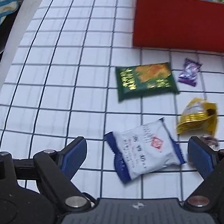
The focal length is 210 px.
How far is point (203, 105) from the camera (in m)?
0.238
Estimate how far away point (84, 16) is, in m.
0.371
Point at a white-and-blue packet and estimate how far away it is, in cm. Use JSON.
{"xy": [146, 150], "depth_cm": 23.1}
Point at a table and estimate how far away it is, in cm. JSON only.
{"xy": [62, 60], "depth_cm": 31.1}
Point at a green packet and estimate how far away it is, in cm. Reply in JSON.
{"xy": [146, 81], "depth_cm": 28.8}
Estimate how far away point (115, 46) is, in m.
0.333
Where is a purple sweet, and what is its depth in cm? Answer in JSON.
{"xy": [189, 72], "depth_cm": 30.7}
